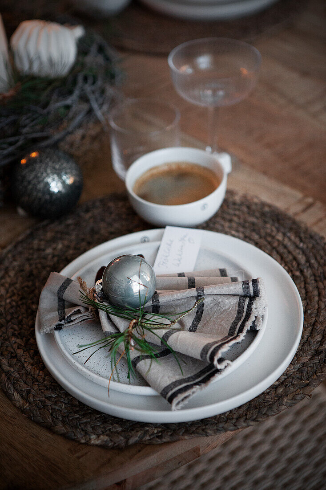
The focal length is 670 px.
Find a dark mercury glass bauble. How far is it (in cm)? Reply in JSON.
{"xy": [47, 183], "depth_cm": 74.5}
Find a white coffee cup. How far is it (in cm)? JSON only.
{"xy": [179, 210], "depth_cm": 70.5}
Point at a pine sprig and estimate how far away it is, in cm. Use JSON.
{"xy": [134, 333], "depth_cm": 59.0}
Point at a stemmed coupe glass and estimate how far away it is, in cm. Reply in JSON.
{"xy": [214, 75], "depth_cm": 88.2}
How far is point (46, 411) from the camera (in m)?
0.586
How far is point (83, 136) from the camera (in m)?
0.847
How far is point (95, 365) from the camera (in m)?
0.587
